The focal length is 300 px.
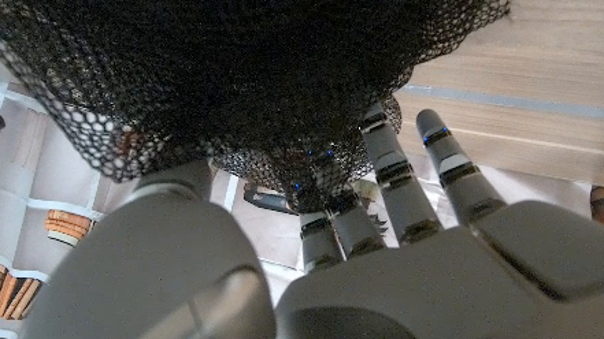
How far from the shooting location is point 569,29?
145 millimetres

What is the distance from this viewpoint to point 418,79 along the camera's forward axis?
237mm

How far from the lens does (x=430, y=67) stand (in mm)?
212

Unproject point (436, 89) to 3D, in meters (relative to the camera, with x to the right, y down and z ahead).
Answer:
(0.111, -0.060, 0.245)

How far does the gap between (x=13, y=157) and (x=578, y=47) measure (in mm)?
1063

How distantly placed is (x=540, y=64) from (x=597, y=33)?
37 mm

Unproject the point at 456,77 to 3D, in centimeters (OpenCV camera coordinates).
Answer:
(11.3, -6.2, 21.7)

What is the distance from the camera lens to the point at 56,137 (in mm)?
722

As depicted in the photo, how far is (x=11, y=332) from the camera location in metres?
0.735

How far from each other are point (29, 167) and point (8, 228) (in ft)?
0.458

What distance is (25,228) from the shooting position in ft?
2.431

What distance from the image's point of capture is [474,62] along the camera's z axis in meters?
0.194

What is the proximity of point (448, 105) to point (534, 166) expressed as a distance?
23.0 cm

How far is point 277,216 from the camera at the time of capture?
566 mm

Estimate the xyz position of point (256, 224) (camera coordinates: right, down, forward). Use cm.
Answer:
(-8.3, 9.6, 57.7)

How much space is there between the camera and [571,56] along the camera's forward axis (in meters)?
0.164
